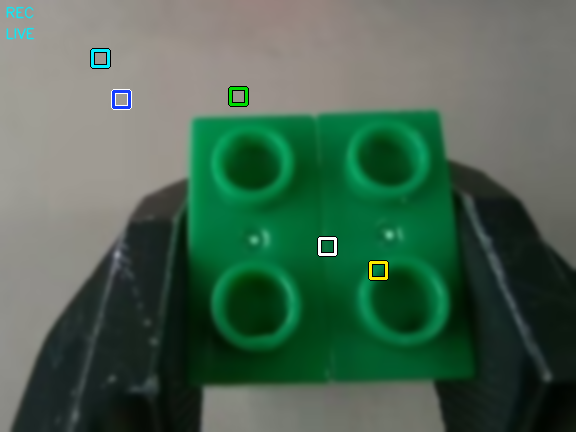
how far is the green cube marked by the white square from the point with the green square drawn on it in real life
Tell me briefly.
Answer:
2.7 inches
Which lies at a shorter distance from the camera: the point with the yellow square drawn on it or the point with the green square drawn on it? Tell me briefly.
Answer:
The point with the yellow square drawn on it is closer.
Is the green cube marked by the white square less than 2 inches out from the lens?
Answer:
No.
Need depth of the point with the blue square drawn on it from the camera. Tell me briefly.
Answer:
The camera is 5.3 inches from the point with the blue square drawn on it.
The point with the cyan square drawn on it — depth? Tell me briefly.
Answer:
Its depth is about 5.4 inches.
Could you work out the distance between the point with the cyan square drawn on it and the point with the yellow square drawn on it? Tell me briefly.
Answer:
About 3.7 inches, straight-line.
